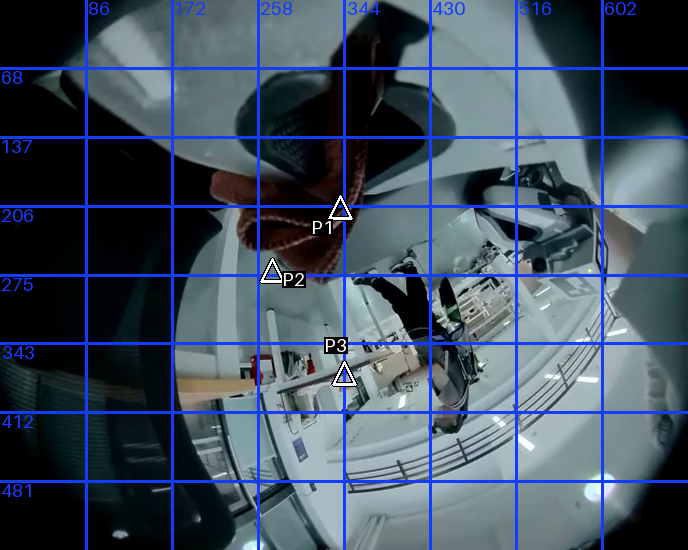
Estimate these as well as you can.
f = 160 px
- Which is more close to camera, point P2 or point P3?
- Point P3 is closest.
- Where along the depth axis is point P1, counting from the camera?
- The camera is 8.4cm from point P1.
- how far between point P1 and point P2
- Estimated: 109.1cm.
